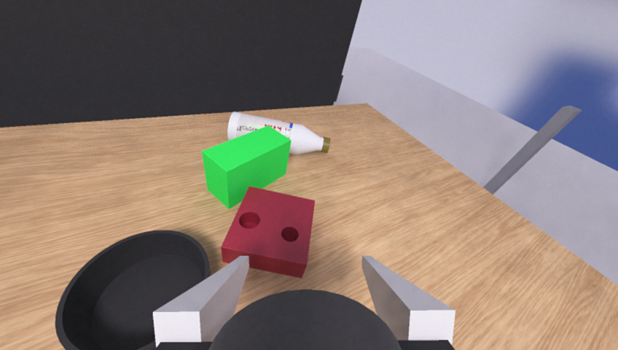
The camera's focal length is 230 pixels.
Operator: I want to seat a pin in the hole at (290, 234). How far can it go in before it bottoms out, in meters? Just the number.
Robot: 0.019
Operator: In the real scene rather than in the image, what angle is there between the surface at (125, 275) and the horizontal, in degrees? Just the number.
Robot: 1
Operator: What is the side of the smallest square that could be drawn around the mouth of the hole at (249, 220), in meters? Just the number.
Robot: 0.025
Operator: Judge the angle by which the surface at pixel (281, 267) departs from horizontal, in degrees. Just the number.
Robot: 90
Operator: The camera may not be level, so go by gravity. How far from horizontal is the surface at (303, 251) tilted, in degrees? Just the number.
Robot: 0
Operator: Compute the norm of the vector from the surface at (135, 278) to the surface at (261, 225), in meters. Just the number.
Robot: 0.134
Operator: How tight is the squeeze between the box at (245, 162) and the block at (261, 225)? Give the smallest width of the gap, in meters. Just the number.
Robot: 0.007
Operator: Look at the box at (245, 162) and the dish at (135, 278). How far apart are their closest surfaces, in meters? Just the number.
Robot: 0.074
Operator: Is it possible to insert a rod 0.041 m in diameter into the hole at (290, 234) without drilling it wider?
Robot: nope
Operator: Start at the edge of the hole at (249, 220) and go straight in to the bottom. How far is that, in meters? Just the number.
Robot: 0.020
